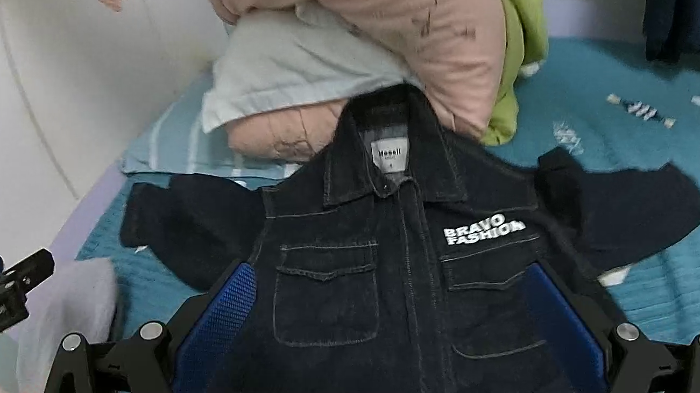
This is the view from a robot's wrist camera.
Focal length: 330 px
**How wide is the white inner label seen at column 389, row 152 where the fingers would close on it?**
The white inner label seen at column 389, row 152: about 0.049 m.

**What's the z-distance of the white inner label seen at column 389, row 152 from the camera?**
Maybe 0.455 m.

